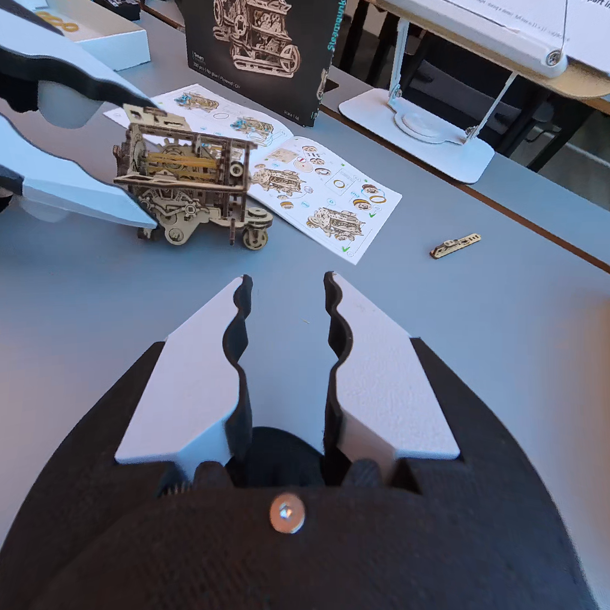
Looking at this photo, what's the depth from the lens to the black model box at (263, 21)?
330 mm
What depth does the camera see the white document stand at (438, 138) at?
459 mm
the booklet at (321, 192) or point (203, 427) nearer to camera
point (203, 427)
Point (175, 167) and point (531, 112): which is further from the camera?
point (531, 112)
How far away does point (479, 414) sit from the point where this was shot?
73 mm
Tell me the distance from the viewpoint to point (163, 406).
72 mm
